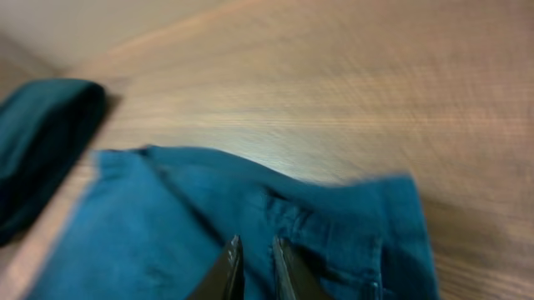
(1) does the gripper need to shift right to line up with the navy cloth near [175, 198]
(Y/N)
Solution: N.
(2) Measured only along the gripper's pointing direction, how far away from the fingertips is the navy cloth near [175, 198]? A rough figure will do.
Solution: 9 centimetres.
